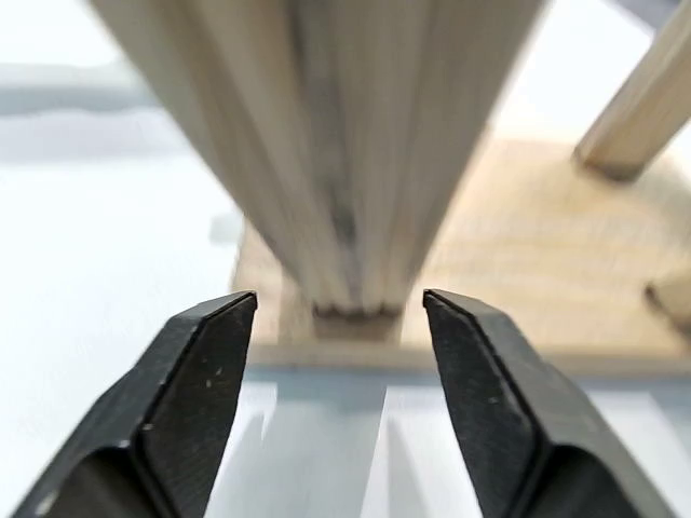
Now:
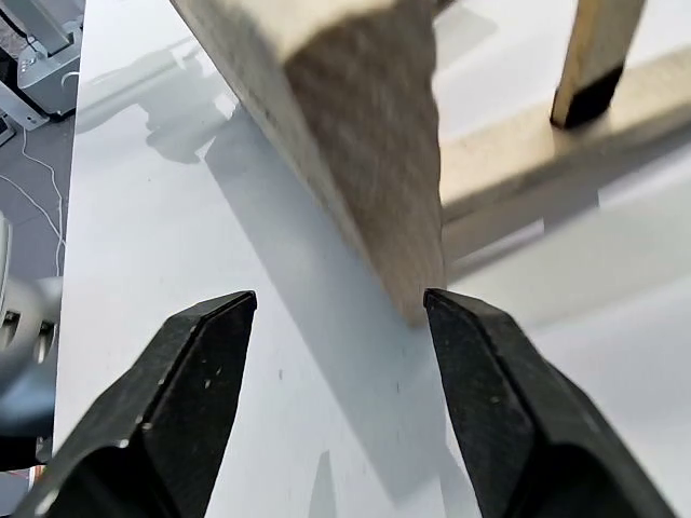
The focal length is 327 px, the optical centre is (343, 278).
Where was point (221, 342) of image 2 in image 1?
on the gripper
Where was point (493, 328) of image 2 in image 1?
on the gripper
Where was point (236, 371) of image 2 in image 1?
on the gripper
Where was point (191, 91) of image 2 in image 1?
[64, 87]
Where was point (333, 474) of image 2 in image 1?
out of view
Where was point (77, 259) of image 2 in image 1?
out of view
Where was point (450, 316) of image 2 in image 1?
on the gripper
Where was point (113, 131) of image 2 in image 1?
out of view
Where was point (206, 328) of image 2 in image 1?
on the gripper
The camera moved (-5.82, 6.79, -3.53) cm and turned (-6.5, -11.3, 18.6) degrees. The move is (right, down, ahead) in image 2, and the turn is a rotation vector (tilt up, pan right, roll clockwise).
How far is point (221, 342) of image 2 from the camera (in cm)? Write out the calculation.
Same point in image 1: it moves with the camera, so can't triangulate
Depth by eye ≈ 7.7 cm
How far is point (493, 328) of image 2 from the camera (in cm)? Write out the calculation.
Same point in image 1: it moves with the camera, so can't triangulate
Depth by eye ≈ 6.6 cm
